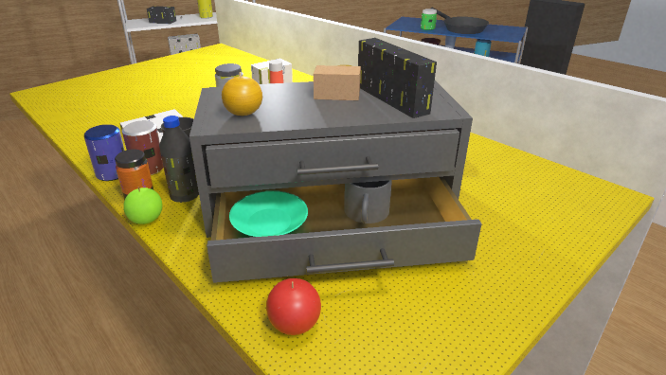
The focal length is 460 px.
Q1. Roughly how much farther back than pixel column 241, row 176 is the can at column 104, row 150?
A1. 18.9 centimetres

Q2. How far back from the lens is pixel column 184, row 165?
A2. 90.8 centimetres

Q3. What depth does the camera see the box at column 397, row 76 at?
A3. 80.5 centimetres

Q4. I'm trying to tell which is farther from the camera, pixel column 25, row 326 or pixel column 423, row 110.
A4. Pixel column 25, row 326

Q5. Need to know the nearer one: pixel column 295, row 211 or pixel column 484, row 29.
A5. Pixel column 295, row 211

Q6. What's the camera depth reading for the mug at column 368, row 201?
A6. 81.6 centimetres

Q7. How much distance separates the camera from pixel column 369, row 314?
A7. 71.0 centimetres

